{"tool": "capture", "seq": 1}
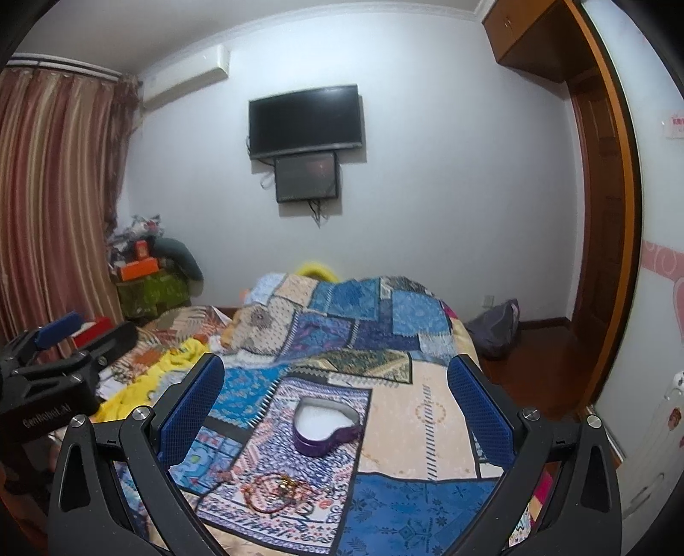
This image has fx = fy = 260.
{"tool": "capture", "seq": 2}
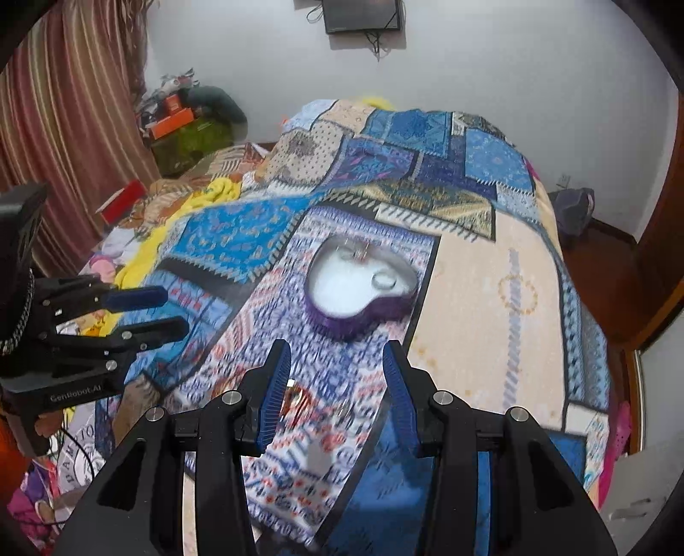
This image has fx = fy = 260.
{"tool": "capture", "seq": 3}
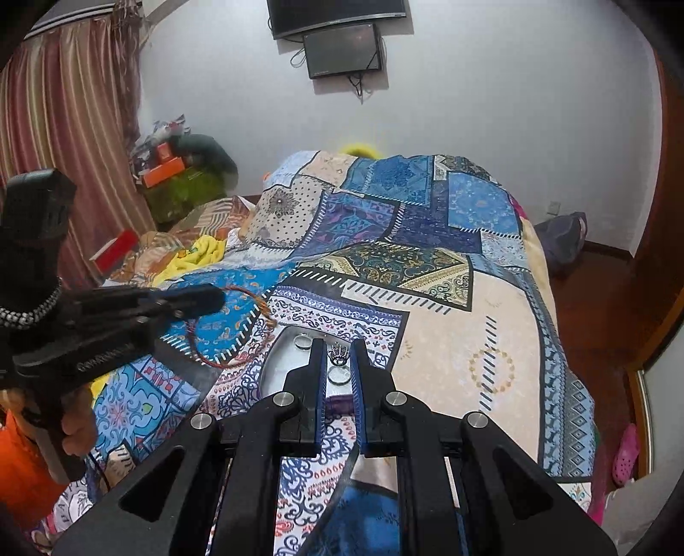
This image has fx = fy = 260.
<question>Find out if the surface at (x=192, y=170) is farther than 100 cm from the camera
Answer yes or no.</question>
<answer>yes</answer>
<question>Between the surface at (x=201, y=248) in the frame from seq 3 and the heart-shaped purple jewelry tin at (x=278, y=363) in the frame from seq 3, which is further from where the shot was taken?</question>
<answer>the surface at (x=201, y=248) in the frame from seq 3</answer>
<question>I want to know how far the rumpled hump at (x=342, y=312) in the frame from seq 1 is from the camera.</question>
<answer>94.7 cm</answer>
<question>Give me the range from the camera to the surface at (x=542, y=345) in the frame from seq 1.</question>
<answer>144.9 cm</answer>
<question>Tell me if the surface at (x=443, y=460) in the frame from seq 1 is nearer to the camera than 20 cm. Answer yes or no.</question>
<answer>no</answer>
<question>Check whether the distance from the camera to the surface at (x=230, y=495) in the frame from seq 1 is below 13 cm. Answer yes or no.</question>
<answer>no</answer>
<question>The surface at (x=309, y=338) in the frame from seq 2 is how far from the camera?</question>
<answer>22.1 cm</answer>
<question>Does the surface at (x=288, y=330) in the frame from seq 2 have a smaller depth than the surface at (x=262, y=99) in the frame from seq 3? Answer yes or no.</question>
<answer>yes</answer>
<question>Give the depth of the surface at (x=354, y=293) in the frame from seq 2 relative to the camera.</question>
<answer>22.4 cm</answer>
